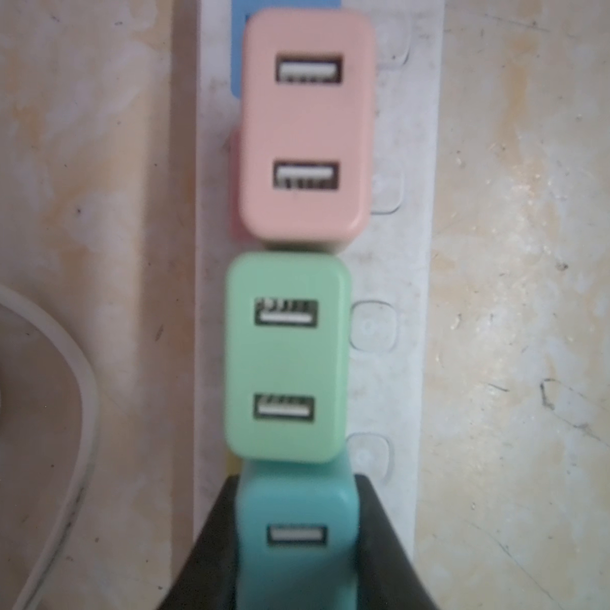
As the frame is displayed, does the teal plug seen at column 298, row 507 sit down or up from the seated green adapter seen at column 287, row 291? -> Down.
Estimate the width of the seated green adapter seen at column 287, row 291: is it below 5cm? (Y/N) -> Y.
